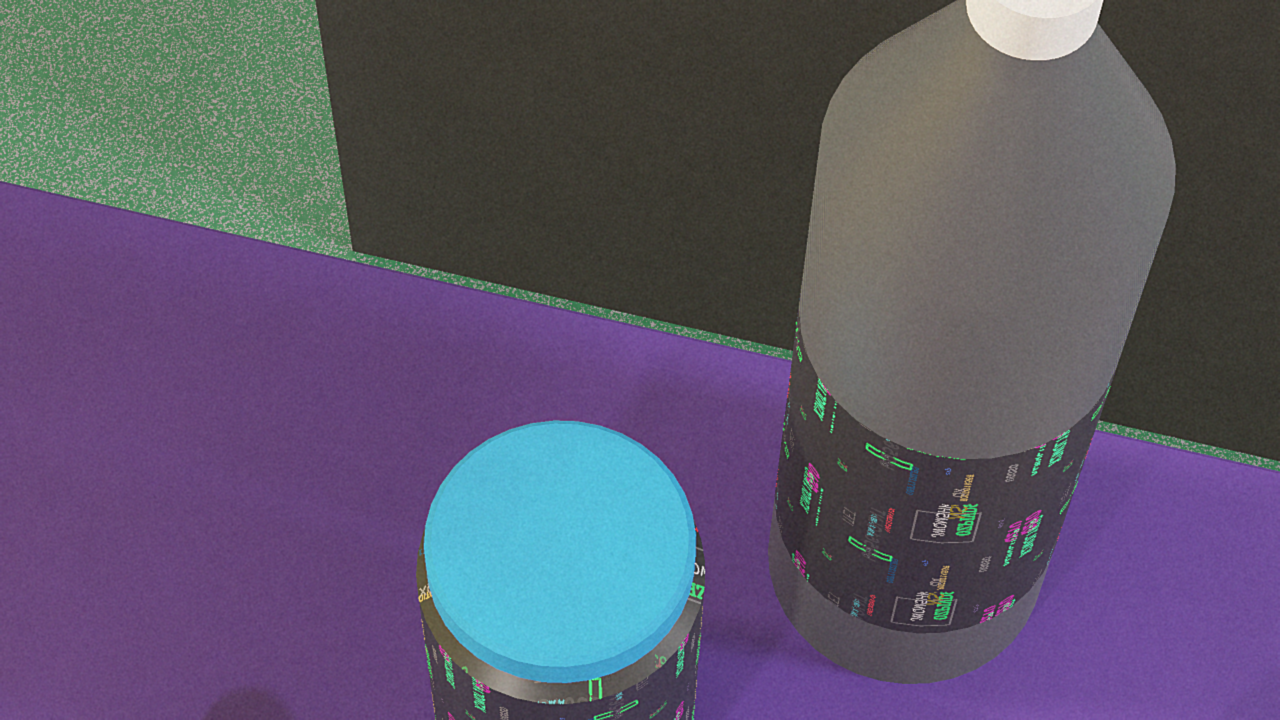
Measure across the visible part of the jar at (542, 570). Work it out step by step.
Real size: about 7.9 cm
Edge pixels: (416, 570), (704, 570)
Apparent size = 704 - 416 = 288 px
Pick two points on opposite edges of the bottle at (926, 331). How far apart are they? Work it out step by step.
Real size: about 8.6 cm
Edge pixels: (797, 315), (1119, 357)
Apparent size = sqrt((1119 - 797)^2 + (357 - 315)^2) = 325 px
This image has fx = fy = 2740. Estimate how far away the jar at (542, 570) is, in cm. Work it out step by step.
Depth = focal length * real size / apparent size = 2740 * 7.9 / 288 = 75.2 cm
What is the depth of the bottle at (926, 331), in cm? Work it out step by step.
Depth = focal length * real size / apparent size = 2740 * 8.6 / 325 = 72.5 cm
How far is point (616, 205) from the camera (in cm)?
153.1
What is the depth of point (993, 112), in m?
0.63
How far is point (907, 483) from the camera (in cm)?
74.1
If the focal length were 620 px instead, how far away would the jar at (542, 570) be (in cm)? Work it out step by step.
Depth = focal length * real size / apparent size = 620 * 7.9 / 288 = 17.0 cm
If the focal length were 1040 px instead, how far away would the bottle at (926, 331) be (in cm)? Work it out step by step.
Depth = focal length * real size / apparent size = 1040 * 8.6 / 325 = 27.5 cm
